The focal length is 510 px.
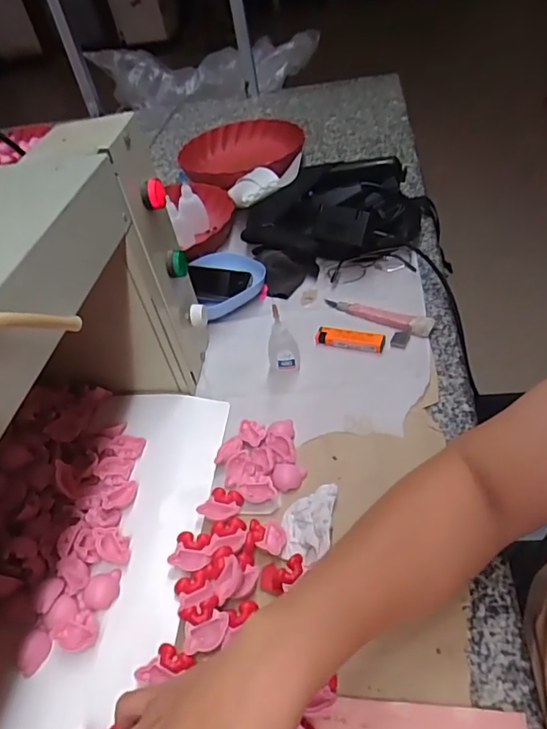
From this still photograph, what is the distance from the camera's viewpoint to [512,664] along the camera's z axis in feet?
1.17

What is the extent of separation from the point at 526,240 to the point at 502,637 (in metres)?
1.76

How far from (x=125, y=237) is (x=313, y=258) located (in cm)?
34.2

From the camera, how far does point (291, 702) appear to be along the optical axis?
26.2 cm

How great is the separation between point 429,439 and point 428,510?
6.70 inches

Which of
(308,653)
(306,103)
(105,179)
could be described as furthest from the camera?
(306,103)

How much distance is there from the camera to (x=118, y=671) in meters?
0.39

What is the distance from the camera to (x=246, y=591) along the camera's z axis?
0.41 m

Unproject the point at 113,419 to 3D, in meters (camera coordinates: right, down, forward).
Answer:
(-0.177, 0.060, 0.562)

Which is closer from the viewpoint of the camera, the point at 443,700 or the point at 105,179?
the point at 443,700

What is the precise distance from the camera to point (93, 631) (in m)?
0.39

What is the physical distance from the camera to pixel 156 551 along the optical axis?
0.45 metres

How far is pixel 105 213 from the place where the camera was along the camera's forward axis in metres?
0.40

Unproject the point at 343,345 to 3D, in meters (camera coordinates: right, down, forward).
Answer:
(0.082, -0.023, 0.600)

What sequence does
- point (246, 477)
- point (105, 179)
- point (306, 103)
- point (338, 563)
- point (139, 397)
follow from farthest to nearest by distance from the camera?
1. point (306, 103)
2. point (139, 397)
3. point (246, 477)
4. point (105, 179)
5. point (338, 563)

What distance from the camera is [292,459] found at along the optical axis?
49.2 centimetres

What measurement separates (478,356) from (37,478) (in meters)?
1.75

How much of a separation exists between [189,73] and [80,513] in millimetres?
1294

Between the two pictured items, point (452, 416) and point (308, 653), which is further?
point (452, 416)

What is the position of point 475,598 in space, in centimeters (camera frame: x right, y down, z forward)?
(15.3, 17.8, 38.7)

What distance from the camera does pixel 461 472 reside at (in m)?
0.35

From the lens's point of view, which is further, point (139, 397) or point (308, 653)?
point (139, 397)

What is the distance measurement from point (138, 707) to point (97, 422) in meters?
0.31
